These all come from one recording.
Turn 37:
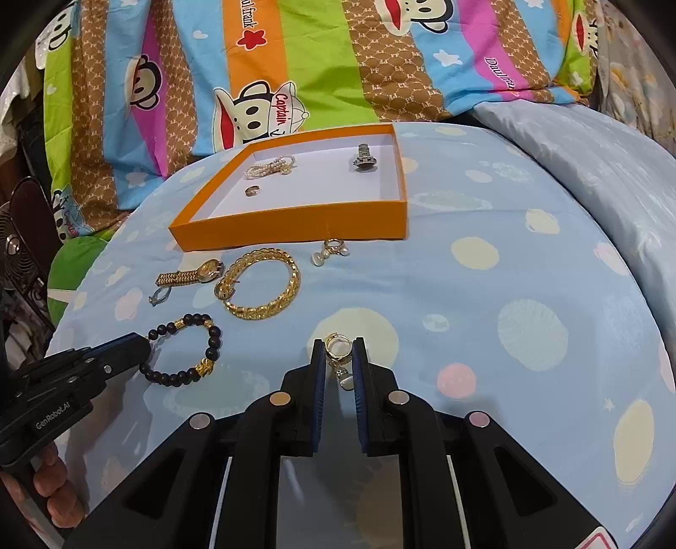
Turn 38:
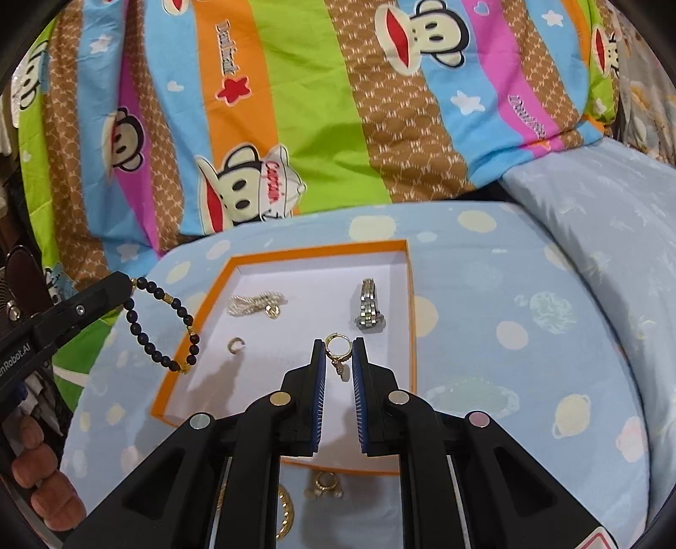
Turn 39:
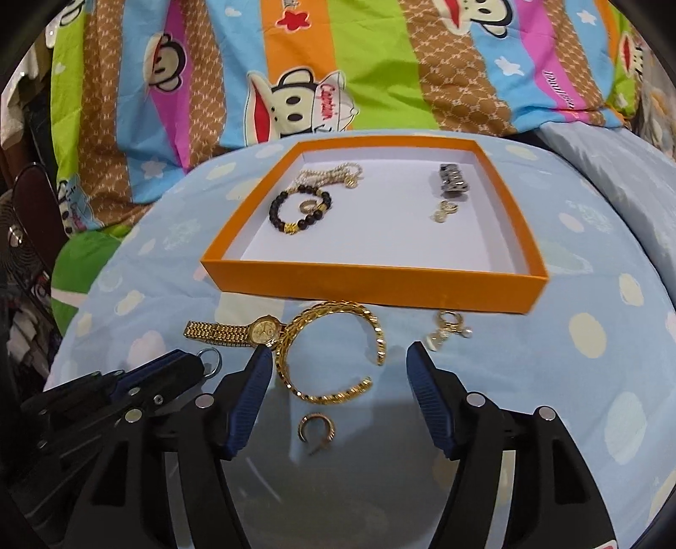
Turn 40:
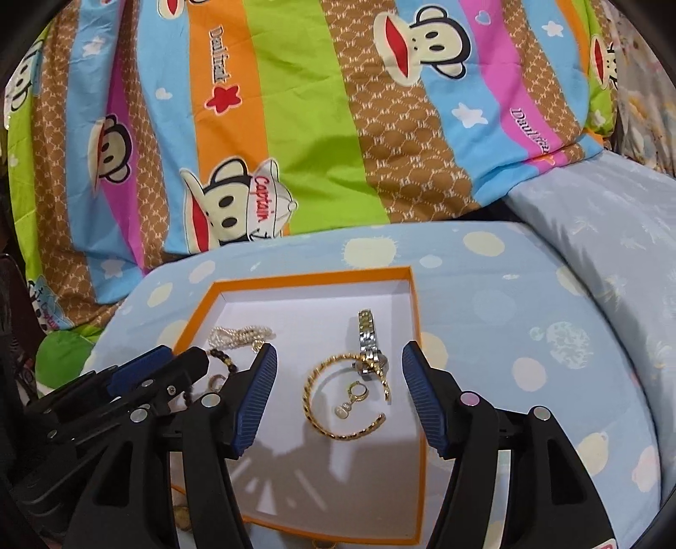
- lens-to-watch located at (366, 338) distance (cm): 19
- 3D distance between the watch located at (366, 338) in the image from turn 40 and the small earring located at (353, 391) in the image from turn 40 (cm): 4
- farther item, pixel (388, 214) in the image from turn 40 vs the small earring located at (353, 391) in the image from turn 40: pixel (388, 214) in the image from turn 40
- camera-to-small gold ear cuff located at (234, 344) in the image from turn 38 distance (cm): 24
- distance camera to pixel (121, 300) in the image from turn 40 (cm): 46
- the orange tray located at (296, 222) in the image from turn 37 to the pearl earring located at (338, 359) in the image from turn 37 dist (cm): 11
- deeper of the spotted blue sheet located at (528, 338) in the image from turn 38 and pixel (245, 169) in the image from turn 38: pixel (245, 169) in the image from turn 38
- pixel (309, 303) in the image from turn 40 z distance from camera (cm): 26
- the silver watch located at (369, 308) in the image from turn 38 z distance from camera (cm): 22
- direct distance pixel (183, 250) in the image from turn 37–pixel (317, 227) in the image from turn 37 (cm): 14
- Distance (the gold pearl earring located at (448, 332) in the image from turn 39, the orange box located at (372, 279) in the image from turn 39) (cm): 5
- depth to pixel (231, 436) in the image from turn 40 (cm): 6
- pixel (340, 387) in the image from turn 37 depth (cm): 12
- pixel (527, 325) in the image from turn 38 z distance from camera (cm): 18
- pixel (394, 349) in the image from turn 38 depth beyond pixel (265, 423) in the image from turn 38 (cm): 14
